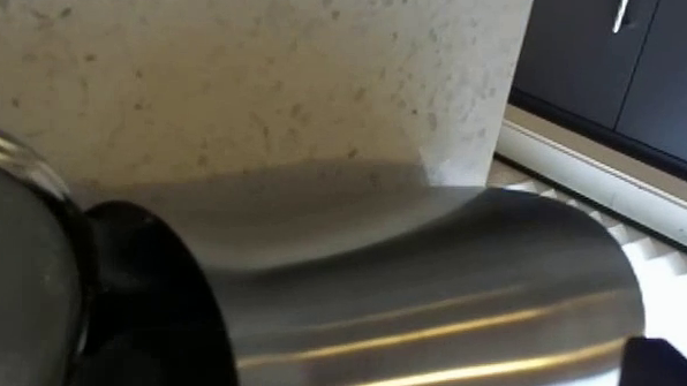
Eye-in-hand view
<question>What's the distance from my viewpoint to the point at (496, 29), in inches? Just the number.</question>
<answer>11.0</answer>
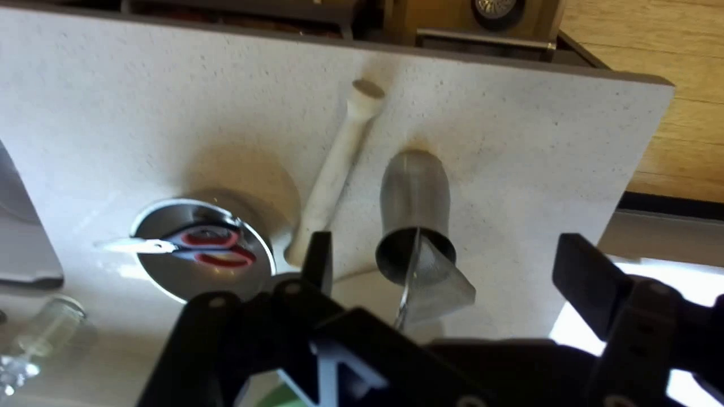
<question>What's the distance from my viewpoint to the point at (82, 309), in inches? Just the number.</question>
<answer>31.2</answer>
